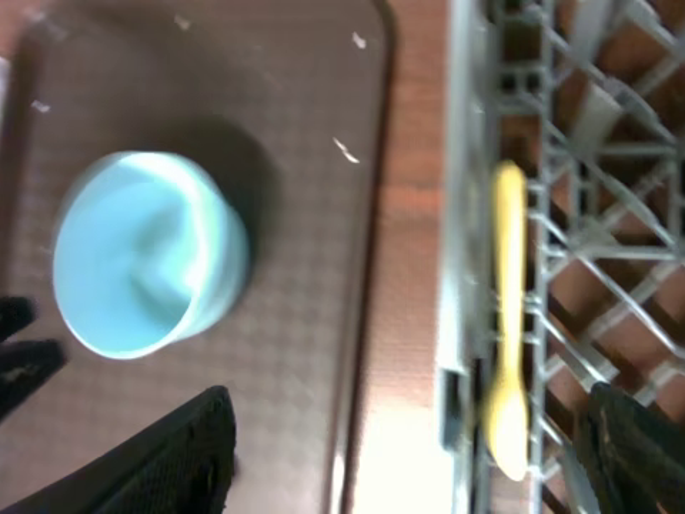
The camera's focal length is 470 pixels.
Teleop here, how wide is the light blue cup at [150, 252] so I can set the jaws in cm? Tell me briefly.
Best guess: 11.3 cm.

